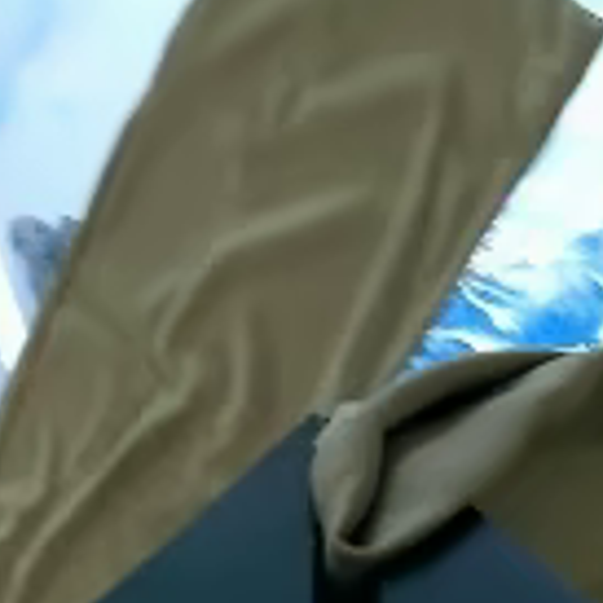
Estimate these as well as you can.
Need depth of the spot at pixel 59,24 from the camera.
[A] 298 millimetres [B] 189 millimetres [C] 741 millimetres [D] 470 millimetres
C
Find the distance between the spot at pixel 508,239 and the camera.
[A] 524 millimetres [B] 920 millimetres
A
Is the separation between the spot at pixel 349,297 and the camera under 240 millimetres?
[A] No [B] Yes
A
What's the distance to the spot at pixel 187,354 from the camera position?
[A] 261 millimetres [B] 409 millimetres [C] 1005 millimetres [D] 641 millimetres
D
